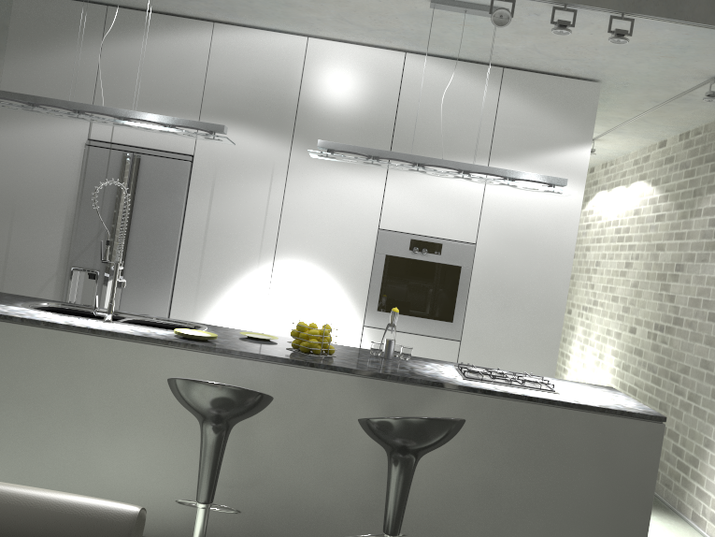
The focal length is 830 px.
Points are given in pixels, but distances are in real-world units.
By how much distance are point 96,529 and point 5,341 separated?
196 cm

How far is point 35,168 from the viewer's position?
5.90 metres

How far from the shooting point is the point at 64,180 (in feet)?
19.4

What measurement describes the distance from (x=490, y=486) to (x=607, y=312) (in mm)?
5028

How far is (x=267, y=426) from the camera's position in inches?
158

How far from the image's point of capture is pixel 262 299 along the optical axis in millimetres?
5898

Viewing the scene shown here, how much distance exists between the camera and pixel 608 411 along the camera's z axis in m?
3.98

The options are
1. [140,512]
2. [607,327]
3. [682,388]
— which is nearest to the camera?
[140,512]

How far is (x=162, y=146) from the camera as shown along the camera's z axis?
589cm

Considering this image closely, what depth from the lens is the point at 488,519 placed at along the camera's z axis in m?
4.00

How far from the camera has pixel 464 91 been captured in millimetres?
5851

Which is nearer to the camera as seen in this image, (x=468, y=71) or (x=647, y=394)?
(x=468, y=71)

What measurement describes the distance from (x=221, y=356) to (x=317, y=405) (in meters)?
0.52

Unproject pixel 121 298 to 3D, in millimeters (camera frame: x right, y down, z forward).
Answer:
(-1666, 214, 5869)

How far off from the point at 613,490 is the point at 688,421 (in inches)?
97.6

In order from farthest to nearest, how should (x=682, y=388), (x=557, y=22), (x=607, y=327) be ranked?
1. (x=607, y=327)
2. (x=682, y=388)
3. (x=557, y=22)

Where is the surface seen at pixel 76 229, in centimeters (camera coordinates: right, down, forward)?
(-198, -27, 587)

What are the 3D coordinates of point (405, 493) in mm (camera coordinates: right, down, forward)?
(202, 951, 3505)

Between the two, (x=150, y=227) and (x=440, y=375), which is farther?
(x=150, y=227)

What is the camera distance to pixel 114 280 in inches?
170

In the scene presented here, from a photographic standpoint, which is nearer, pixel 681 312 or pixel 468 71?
pixel 468 71

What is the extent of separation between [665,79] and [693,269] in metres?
1.69

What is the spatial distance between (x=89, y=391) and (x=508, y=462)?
2.05 m
